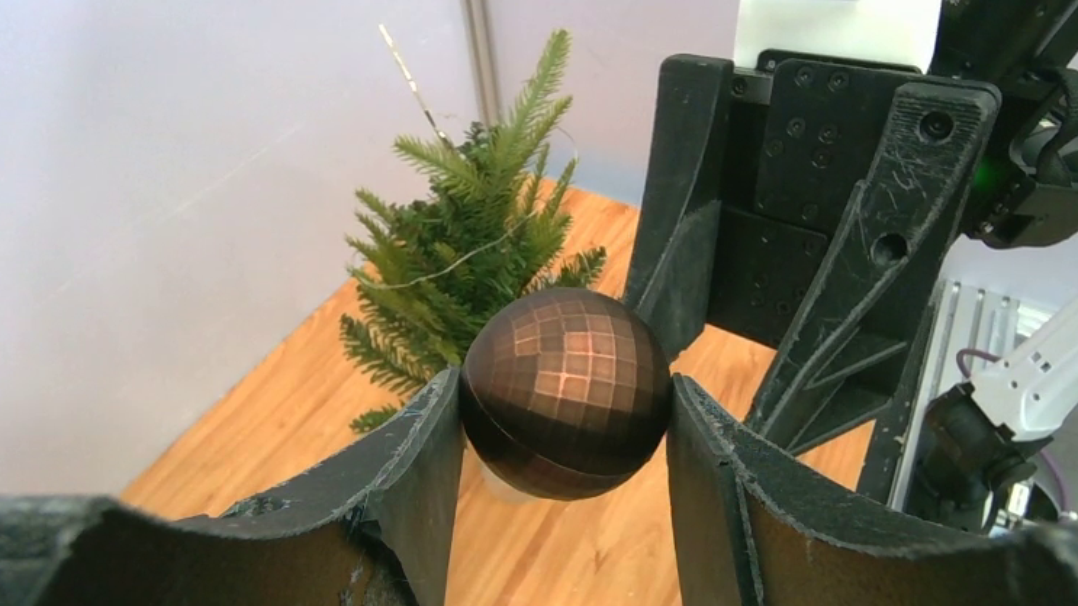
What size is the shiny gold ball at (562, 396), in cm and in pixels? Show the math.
Actual span: about 4.5 cm
Edges: (491, 468), (640, 319)
Span in pixels = sqrt((640 - 491)^2 + (468 - 319)^2) = 211 px
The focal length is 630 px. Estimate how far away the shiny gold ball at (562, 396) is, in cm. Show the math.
Distance from the camera = focal length * actual span / span in pixels = 630 * 4.5 / 211 = 13.4 cm
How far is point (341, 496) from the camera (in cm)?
7.8
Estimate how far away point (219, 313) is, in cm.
72.7
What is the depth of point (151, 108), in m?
0.588
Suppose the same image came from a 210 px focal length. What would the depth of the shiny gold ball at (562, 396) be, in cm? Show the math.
Distance from the camera = focal length * actual span / span in pixels = 210 * 4.5 / 211 = 4.5 cm
